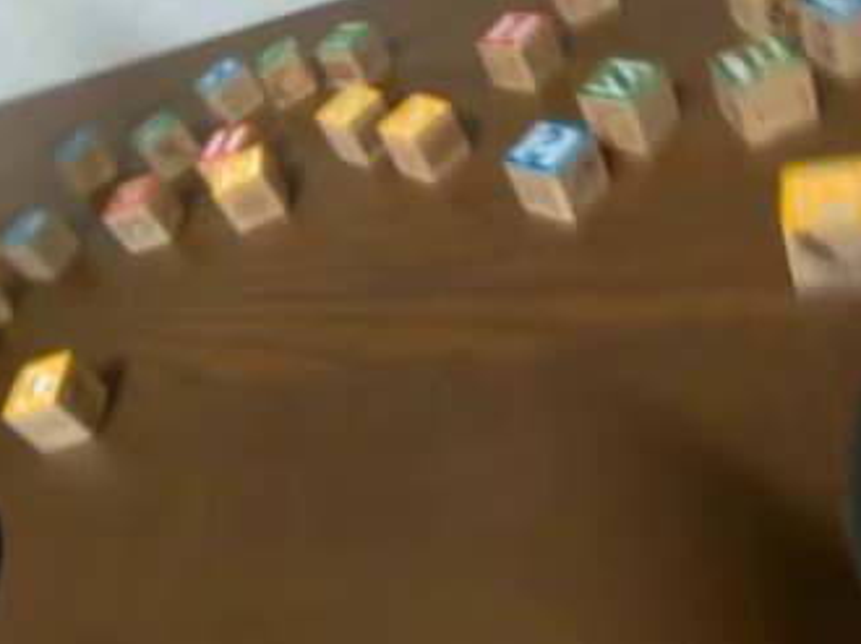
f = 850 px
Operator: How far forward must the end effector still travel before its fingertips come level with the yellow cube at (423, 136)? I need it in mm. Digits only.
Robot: 319
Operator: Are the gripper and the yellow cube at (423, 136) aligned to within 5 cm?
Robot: no
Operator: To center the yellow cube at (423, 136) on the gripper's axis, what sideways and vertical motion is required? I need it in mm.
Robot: right: 9, down: 68
